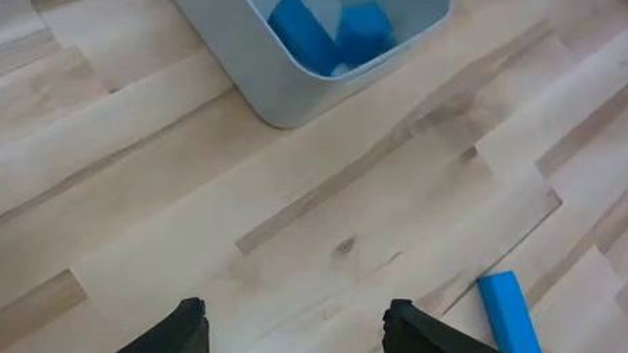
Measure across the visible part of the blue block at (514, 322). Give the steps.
Real span ≈ 2.9 cm
Opposite edges: (492, 330), (530, 318)
Apparent span = √((530 − 492)² + (330 − 318)²) = 40 px
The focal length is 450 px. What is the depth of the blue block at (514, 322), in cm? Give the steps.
Distance = focal length × real span ÷ apparent span = 450 × 2.9 ÷ 40 = 32.6 cm
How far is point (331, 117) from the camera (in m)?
0.348
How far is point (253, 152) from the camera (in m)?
0.324
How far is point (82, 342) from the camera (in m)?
0.267
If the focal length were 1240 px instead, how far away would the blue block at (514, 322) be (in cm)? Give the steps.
Distance = focal length × real span ÷ apparent span = 1240 × 2.9 ÷ 40 = 89.9 cm
